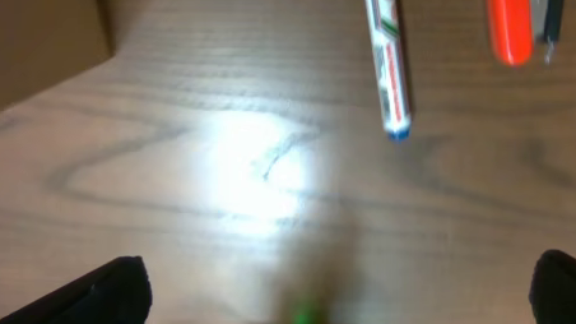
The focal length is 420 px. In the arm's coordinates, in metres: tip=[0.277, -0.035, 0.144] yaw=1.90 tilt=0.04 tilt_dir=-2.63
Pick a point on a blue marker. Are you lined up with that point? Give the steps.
Blue marker: pixel (395, 116)
Spot straight below the gripper: (340, 91)
Error right in the picture ≈ 0.032 m
Error up in the picture ≈ -0.010 m
Picture right, in the arm's axes = (cos(yaw), sin(yaw)) = (cos(1.90), sin(1.90)) = (-0.323, 0.946)
Picture up, in the arm's axes = (-sin(yaw), cos(yaw)) = (-0.946, -0.323)
Move = error right × picture right + error up × picture up = 0.032 × (-0.323, 0.946) + (-0.010) × (-0.946, -0.323) = (-0.001, 0.034) m
Target = tip + move = (0.277, -0.035) + (-0.001, 0.034) = (0.276, -0.001) m
Distance to move = √((-0.001)² + 0.034²) = 0.034 m
Lined up (within 0.02 m)? 0.034 ≥ 0.02, so no
